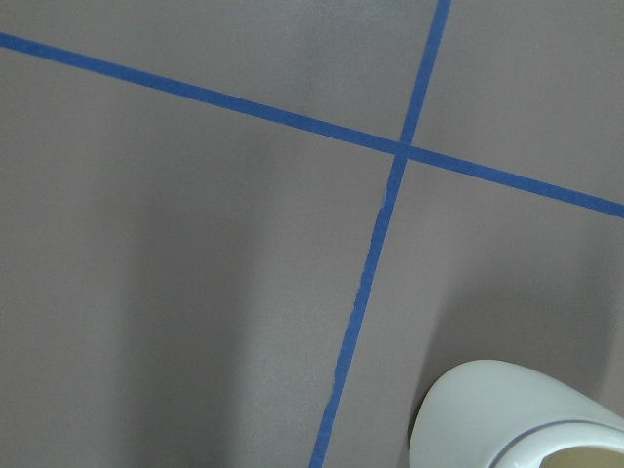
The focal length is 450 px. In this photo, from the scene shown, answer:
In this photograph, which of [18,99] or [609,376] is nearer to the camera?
[18,99]

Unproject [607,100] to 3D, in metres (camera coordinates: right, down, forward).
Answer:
(0.227, -0.101, 0.345)

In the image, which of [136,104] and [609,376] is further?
[609,376]

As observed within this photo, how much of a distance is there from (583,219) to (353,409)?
23.2 cm

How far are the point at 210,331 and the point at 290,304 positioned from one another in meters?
0.064

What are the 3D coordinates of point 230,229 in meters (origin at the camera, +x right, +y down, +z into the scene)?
(-0.063, -0.002, 0.342)

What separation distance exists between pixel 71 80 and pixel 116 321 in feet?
0.601

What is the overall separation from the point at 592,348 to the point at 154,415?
34.7cm

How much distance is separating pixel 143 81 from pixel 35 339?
8.35 inches

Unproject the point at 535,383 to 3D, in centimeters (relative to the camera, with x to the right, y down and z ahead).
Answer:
(14.4, 9.8, 29.2)

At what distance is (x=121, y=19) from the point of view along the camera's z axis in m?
0.332

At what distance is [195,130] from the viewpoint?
1.108 ft

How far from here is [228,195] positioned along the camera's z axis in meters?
0.341

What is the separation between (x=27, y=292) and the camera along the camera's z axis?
0.340m

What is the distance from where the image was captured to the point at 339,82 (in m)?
0.339

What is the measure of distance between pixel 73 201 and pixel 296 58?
0.652 feet

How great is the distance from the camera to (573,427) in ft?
0.751

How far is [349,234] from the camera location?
0.345m

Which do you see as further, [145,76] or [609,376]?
[609,376]

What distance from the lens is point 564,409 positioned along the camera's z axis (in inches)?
9.76

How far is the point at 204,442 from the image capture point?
0.350 metres
